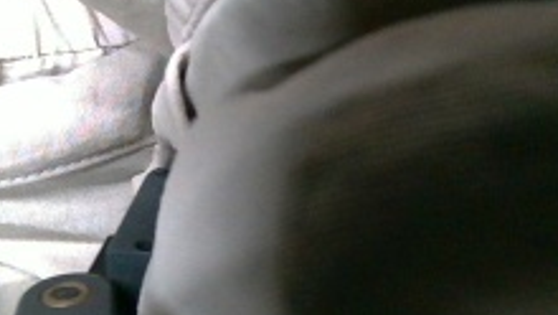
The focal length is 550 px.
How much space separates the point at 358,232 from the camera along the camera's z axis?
0.198 feet

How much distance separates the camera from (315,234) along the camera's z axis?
61mm

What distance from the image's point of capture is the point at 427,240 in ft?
0.199

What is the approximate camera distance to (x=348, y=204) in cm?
6.1

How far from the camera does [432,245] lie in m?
0.061

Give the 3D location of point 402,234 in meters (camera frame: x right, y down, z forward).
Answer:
(0.014, 0.009, 0.061)

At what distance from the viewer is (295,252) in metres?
0.061

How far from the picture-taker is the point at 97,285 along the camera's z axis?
0.075 meters

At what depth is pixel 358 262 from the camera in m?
0.060

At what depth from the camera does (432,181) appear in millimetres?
61

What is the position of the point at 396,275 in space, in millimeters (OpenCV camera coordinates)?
(13, 13, 60)
